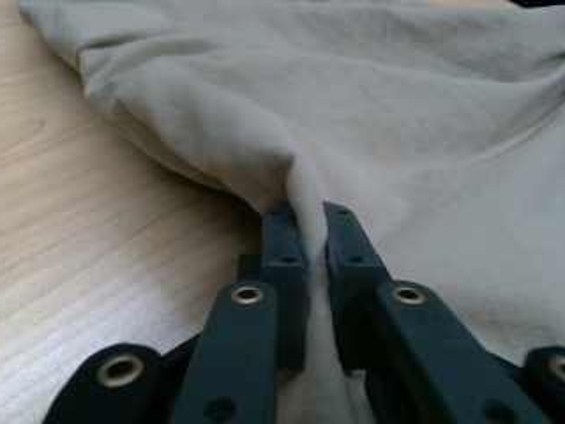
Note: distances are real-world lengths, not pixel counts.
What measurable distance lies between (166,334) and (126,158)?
10.3 centimetres

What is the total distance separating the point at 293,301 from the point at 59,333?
0.115 m

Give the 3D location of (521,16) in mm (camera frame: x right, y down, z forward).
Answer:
(118, -97, 194)

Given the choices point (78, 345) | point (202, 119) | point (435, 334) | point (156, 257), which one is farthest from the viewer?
point (156, 257)

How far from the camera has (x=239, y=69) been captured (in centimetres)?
15.7

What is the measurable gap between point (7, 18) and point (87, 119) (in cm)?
13.0

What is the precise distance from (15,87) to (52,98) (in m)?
0.024

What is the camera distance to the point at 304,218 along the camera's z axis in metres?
0.095

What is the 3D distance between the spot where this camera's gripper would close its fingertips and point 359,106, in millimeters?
85

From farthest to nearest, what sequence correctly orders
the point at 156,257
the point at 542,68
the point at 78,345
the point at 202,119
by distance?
the point at 542,68, the point at 156,257, the point at 78,345, the point at 202,119

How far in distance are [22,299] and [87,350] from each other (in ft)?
0.118

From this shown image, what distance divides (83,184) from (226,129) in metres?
0.117

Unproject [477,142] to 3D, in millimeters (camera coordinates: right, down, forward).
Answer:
(90, -32, 180)

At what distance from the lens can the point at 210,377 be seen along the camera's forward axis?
2.09 inches

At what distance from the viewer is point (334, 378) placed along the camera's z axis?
0.078 meters

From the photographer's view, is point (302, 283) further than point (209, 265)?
No

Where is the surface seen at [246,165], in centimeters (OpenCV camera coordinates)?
(-1.0, -1.3, 10.7)

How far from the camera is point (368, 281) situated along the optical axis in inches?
3.14

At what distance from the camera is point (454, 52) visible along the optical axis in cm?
19.4

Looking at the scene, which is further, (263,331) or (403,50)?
(403,50)

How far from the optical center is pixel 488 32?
19.3cm

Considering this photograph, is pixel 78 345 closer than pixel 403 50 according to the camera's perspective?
Yes

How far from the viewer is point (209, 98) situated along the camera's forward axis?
11.8 centimetres

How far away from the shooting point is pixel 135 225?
0.181m

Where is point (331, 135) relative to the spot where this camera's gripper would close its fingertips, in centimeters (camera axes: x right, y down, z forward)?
(1.6, -4.0, 5.1)

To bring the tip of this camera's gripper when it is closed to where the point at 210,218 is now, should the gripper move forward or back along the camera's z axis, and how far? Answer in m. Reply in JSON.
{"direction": "forward", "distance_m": 0.078}

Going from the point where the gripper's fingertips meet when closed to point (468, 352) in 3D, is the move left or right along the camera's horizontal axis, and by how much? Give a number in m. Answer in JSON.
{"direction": "right", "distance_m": 0.023}
